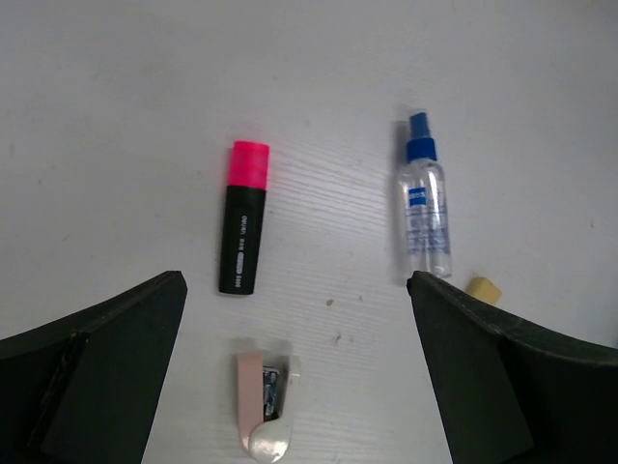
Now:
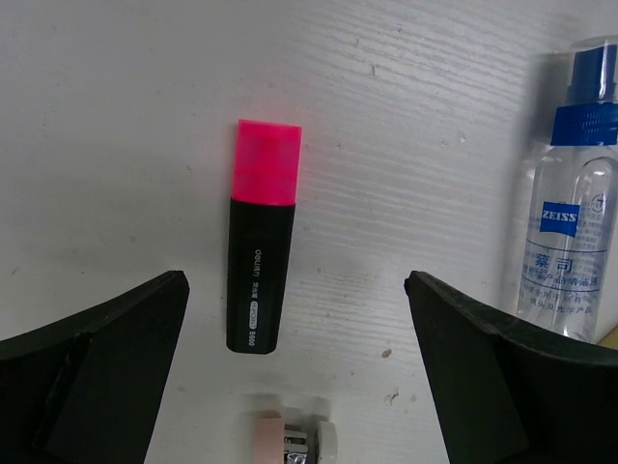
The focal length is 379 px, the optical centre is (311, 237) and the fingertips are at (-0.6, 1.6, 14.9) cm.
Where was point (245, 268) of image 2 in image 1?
[234, 229]
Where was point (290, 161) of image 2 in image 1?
[263, 164]
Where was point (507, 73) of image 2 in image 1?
[378, 129]
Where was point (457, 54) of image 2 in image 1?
[350, 119]
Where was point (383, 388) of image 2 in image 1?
[330, 330]
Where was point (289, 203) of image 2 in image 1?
[263, 188]
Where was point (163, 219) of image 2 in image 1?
[180, 204]
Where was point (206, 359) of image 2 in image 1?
[200, 307]
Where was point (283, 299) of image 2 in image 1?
[258, 256]
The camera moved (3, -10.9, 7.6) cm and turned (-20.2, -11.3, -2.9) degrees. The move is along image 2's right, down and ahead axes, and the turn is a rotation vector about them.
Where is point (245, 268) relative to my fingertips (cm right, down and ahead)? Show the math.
In image 1: (234, 229)
Lens distortion: small
With the camera's turn undone = (234, 229) rotated by (20.2, 11.3, 2.9) degrees = (312, 87)
Parallax in y = 87 − 268 = -181 px
Pixels from centre = 87 − 237 = -150 px
Depth = (focal length × move down − pixels from centre × move ahead) ÷ parallax = (379 × (-10.9) − (-150) × 7.6) ÷ (-181) = (-4131.1 − (-1140)) ÷ (-181) = -2991.1 ÷ (-181) = 16.5 cm
Right of the camera = (x − centre x) × depth ÷ focal length = (245 − 311) × 16.5 ÷ 379 = -2.9 cm
Down from the camera = (y − centre y) × depth ÷ focal length = (268 − 237) × 16.5 ÷ 379 = 1.3 cm
Offset = (right, down, depth) − fingertips = (-2.9, 1.3, 16.5) − (-0.6, 1.6, 14.9) = (-2.3, -0.3, 1.6) cm
Would closing now pinch that exact spot? maybe
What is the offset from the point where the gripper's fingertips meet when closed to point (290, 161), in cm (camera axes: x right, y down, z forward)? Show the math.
In image 1: (263, 164)
Lens distortion: small
With the camera's turn undone = (263, 164) rotated by (20.2, 11.3, 2.9) degrees = (345, 8)
Parallax in y = 8 − 161 = -153 px
Pixels from centre = 8 − 237 = -229 px
Depth = (focal length × move down − pixels from centre × move ahead) ÷ parallax = (379 × (-10.9) − (-229) × 7.6) ÷ (-153) = (-4131.1 − (-1740.4)) ÷ (-153) = -2390.7 ÷ (-153) = 15.6 cm
Right of the camera = (x − centre x) × depth ÷ focal length = (290 − 311) × 15.6 ÷ 379 = -0.9 cm
Down from the camera = (y − centre y) × depth ÷ focal length = (161 − 237) × 15.6 ÷ 379 = -3.1 cm
Offset = (right, down, depth) − fingertips = (-0.9, -3.1, 15.6) − (-0.6, 1.6, 14.9) = (-0.3, -4.7, 0.7) cm
Would closing now pinch that exact spot? no
